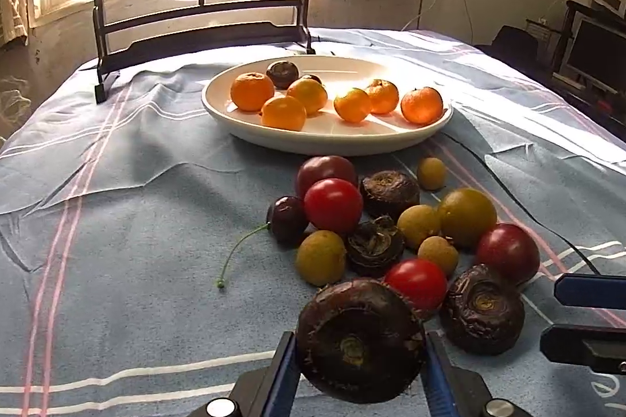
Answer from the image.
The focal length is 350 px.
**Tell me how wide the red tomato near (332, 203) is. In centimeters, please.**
3.2

